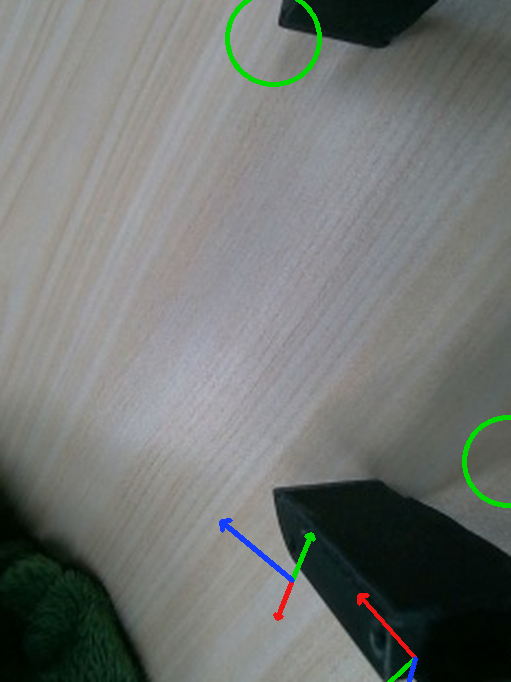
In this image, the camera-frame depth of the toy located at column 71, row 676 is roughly 12.8 cm.
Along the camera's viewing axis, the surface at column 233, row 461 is 11.8 cm out.
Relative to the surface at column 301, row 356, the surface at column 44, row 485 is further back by 4.1 cm.
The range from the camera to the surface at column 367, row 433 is 10.3 cm.
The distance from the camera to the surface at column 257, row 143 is 11.1 cm.
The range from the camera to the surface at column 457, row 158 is 9.1 cm.
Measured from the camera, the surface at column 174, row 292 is 12.4 cm away.
